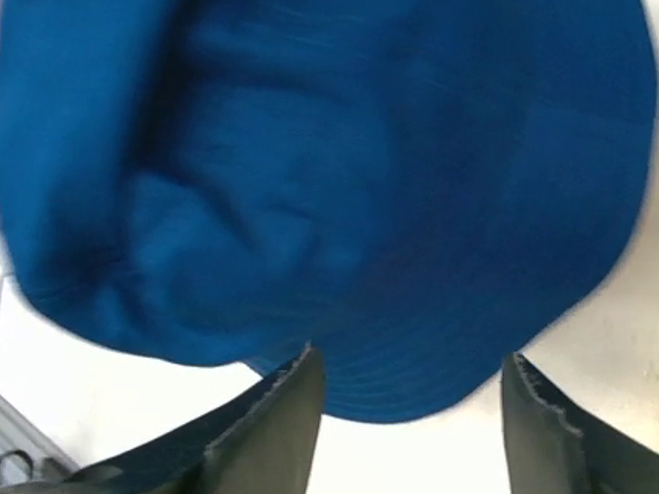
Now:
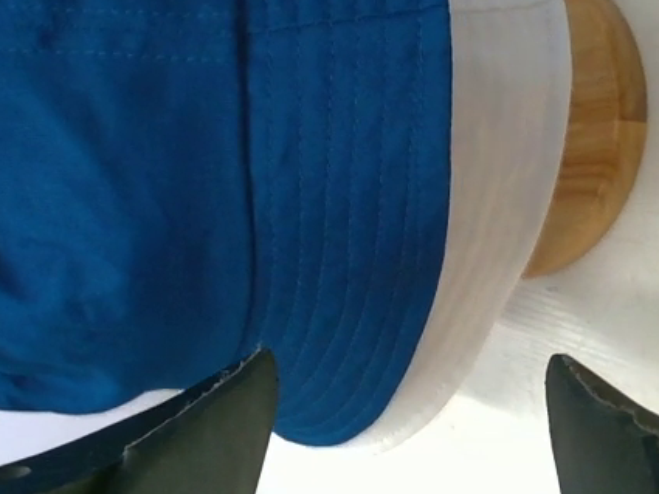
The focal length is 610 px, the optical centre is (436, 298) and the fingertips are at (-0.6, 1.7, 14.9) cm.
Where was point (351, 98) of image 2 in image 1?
[582, 164]
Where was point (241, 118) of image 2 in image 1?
[500, 159]
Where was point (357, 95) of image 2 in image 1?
[585, 164]
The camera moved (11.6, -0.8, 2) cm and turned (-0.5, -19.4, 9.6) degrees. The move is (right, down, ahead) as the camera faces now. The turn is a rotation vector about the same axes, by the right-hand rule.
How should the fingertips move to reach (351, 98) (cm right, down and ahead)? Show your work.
In image 1: (582, 164)
Lens distortion: small
Without the rotation = (582, 164) rotated by (0.5, 19.4, -9.6) degrees = (799, 93)
Parallax in x = 799 − 351 = 448 px
Pixels from centre = 799 − 436 = 363 px
Depth = (focal length × move right − pixels from centre × move ahead) ÷ parallax = (610 × 11.6 − 363 × 2) ÷ 448 = (7076 − 726) ÷ 448 = 6350 ÷ 448 = 14.2 cm
Right of the camera = (x − centre x) × depth ÷ focal length = (351 − 436) × 14.2 ÷ 610 = -2.0 cm
Down from the camera = (y − centre y) × depth ÷ focal length = (98 − 298) × 14.2 ÷ 610 = -4.7 cm
From the fingertips = (right, down, depth) − fingertips = (-2.0, -4.7, 14.2) − (-0.6, 1.7, 14.9) = (-1.4, -6.4, -0.7) cm
If I closed now, would that point be between the fingertips? no
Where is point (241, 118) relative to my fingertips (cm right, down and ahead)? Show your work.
In image 1: (500, 159)
Lens distortion: small
Without the rotation = (500, 159) rotated by (0.5, 19.4, -9.6) degrees = (696, 112)
Parallax in x = 696 − 241 = 455 px
Pixels from centre = 696 − 436 = 260 px
Depth = (focal length × move right − pixels from centre × move ahead) ÷ parallax = (610 × 11.6 − 260 × 2) ÷ 455 = (7076 − 520) ÷ 455 = 6556 ÷ 455 = 14.4 cm
Right of the camera = (x − centre x) × depth ÷ focal length = (241 − 436) × 14.4 ÷ 610 = -4.6 cm
Down from the camera = (y − centre y) × depth ÷ focal length = (118 − 298) × 14.4 ÷ 610 = -4.2 cm
From the fingertips = (right, down, depth) − fingertips = (-4.6, -4.2, 14.4) − (-0.6, 1.7, 14.9) = (-4.0, -5.9, -0.5) cm
If I closed now, would that point be between the fingertips? no
